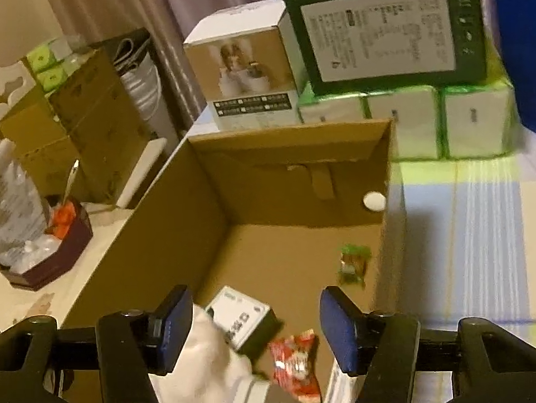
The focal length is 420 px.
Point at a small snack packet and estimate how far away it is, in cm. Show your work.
Pixel: (292, 354)
Opposite edges: (273, 370), (314, 367)
Size in pixels = sqrt((314 - 273)^2 + (370 - 367)^2) = 41 px
True size ≈ 3.4 cm
Distance from the camera = focal length * true size / size in pixels = 420 * 3.4 / 41 = 34.8 cm
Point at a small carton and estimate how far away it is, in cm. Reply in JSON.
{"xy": [382, 11], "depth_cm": 37.7}
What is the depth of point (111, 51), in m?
1.466
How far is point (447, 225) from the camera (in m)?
0.396
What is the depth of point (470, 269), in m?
0.349
